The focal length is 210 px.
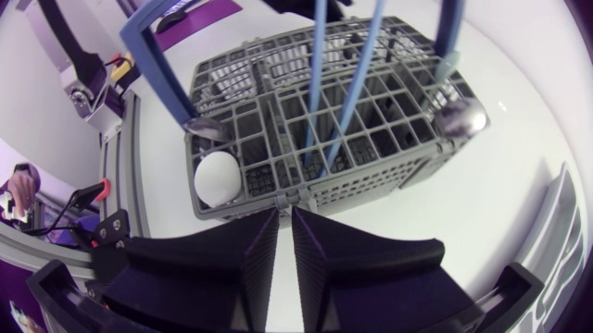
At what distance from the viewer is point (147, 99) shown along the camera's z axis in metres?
0.366

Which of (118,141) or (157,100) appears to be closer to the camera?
(118,141)

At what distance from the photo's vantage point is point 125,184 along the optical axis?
232 mm

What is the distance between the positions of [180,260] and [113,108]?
0.388 meters

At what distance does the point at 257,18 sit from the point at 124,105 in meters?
0.357

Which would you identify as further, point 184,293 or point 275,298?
point 275,298

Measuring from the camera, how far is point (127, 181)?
23.8 cm

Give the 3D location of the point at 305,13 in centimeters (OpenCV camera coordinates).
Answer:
(1.7, -13.8, 16.9)

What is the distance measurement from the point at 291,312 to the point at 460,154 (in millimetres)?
279

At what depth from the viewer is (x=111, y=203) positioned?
221mm

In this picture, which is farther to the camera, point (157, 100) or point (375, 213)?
point (157, 100)

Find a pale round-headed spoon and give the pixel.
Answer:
(218, 178)

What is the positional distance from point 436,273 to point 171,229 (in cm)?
28.0

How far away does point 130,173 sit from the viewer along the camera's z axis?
0.253m

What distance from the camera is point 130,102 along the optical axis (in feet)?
1.061

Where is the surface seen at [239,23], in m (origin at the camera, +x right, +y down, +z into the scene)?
(-0.118, -0.324, 0.432)

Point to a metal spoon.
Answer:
[460, 117]

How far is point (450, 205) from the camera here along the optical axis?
188 millimetres

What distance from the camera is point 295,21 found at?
39.1 cm
